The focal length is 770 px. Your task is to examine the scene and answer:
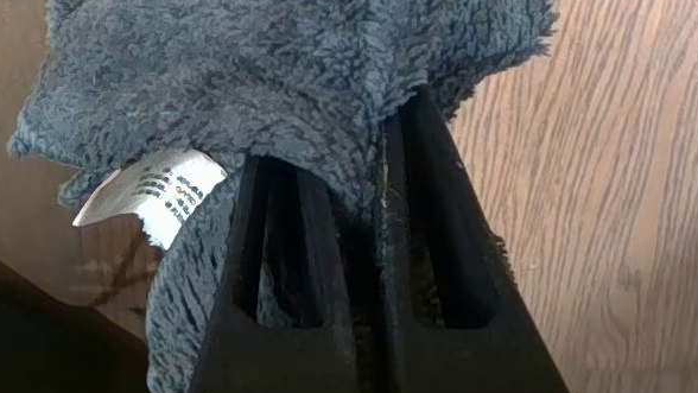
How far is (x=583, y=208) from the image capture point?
1.779 ft

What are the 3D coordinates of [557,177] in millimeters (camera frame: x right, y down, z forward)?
(139, -14, 527)

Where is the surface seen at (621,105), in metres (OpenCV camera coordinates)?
(0.173, -0.060, 0.501)

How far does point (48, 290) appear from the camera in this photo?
1.832ft

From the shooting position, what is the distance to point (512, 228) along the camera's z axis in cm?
54.7

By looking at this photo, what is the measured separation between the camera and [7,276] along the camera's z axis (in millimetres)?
550

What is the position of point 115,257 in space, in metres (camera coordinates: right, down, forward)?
(-0.168, 0.043, 0.544)

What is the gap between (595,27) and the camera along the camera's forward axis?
469mm

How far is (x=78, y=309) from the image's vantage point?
1.861 ft

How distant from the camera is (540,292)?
582 millimetres

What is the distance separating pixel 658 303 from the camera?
0.595 metres

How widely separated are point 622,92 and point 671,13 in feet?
0.183

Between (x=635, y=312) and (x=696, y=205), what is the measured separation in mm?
97

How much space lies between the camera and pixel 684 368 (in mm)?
633
